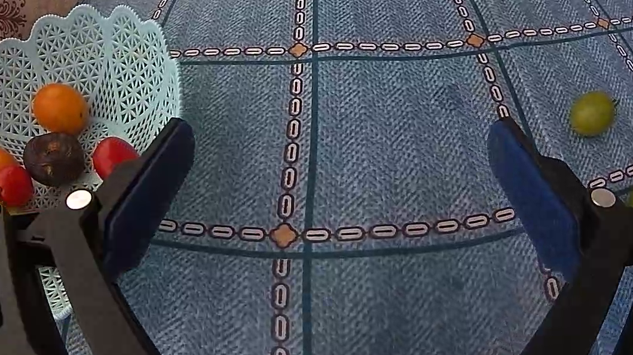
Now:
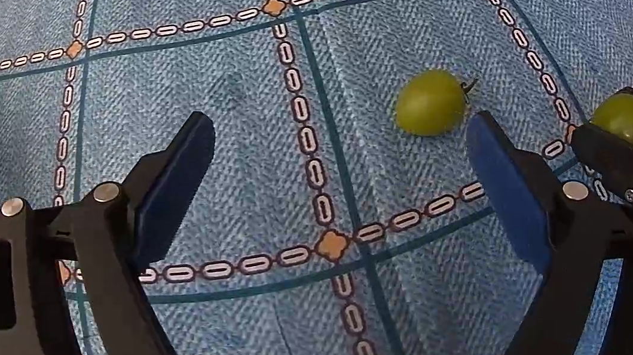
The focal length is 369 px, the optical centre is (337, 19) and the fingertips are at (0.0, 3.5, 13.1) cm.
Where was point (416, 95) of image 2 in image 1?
[584, 107]
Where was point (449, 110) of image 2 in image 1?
[606, 118]
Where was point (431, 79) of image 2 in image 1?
[596, 95]
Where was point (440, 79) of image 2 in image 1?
[600, 97]
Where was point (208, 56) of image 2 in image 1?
[429, 70]
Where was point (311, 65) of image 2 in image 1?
[508, 85]
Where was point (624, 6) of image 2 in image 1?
out of view
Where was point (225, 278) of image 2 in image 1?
[452, 233]
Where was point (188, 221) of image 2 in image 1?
[425, 188]
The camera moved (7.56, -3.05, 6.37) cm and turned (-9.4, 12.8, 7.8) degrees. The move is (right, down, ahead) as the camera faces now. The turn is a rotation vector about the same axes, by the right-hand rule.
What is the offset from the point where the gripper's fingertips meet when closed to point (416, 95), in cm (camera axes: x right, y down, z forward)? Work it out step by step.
Same point in image 1: (584, 107)
Lens distortion: too large to triangulate
Depth ~ 14.7 cm
Right of the camera = (x - centre x) * depth / focal length = (416 - 337) * 14.7 / 369 = 3.1 cm
Down from the camera = (y - centre y) * depth / focal length = (95 - 19) * 14.7 / 369 = 3.0 cm
Offset = (right, down, depth) - fingertips = (3.1, 3.0, 14.7) - (0.0, 3.5, 13.1) = (3.1, -0.5, 1.6) cm
Between the fingers? no
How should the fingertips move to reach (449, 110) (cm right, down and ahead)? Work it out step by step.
Same point in image 1: (606, 118)
Lens distortion: too large to triangulate
Depth ~ 14.4 cm
Right of the camera ~ 4.6 cm
Down from the camera ~ 3.7 cm
Offset = (right, down, depth) - fingertips = (4.6, 3.7, 14.4) - (0.0, 3.5, 13.1) = (4.6, 0.2, 1.3) cm
Between the fingers? maybe
